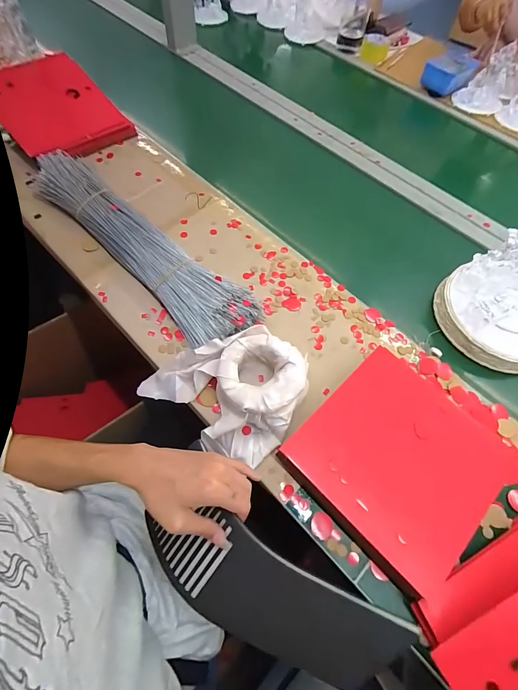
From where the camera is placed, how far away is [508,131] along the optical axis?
2.915 ft

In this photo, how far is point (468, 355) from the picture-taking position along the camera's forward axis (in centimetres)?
56.6

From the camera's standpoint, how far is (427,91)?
0.952m

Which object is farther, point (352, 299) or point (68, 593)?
point (352, 299)

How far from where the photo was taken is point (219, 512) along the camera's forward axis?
1.173 feet

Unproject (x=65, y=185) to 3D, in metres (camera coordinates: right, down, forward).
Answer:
(-0.378, -0.311, 0.657)

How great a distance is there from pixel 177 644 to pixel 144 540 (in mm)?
130

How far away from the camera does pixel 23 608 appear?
18.4 centimetres

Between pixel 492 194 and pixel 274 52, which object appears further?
pixel 274 52

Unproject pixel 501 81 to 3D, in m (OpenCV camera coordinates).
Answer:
(0.646, -0.702, 0.898)

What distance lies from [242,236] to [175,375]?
0.326 metres

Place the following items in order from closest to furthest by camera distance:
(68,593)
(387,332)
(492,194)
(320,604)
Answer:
(68,593) → (320,604) → (387,332) → (492,194)

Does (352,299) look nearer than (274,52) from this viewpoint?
Yes

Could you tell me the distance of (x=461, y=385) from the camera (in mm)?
536

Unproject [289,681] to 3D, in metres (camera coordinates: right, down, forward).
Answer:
(0.054, 0.591, 0.591)

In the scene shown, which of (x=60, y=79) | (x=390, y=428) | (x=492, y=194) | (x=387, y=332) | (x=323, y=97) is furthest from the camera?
(x=323, y=97)

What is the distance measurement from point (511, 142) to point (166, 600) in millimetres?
1250

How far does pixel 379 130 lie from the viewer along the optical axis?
44.11 inches

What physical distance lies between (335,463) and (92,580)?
0.283m

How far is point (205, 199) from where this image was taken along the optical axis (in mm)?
709

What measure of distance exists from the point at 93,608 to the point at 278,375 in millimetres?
303

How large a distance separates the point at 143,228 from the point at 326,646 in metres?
0.649

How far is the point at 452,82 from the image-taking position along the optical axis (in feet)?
3.041
